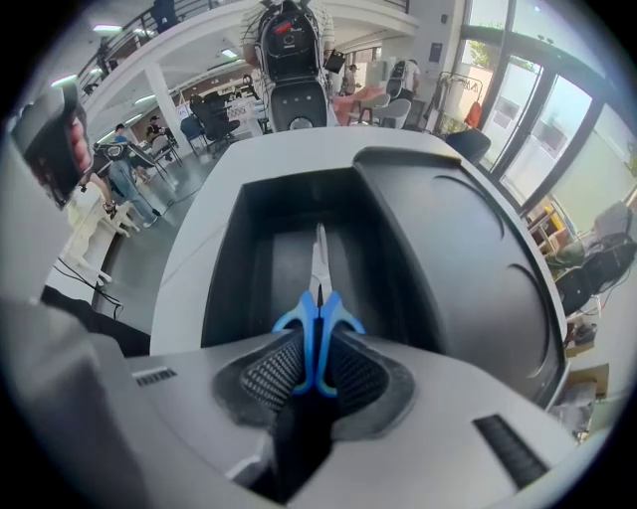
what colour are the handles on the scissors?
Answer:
The scissors' handles are blue.
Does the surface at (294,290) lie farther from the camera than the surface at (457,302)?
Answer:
yes
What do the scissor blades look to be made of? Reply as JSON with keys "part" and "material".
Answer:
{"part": "scissor blades", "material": "metal"}
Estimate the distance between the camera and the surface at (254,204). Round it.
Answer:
From the look of it, the surface at (254,204) is 17 centimeters from the camera.
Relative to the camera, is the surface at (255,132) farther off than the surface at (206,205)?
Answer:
yes
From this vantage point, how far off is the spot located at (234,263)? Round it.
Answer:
The spot located at (234,263) has a depth from the camera of 13 centimeters.
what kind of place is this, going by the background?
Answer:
It looks like a bright indoor workspace with chairs, people, large windows and an upper level.
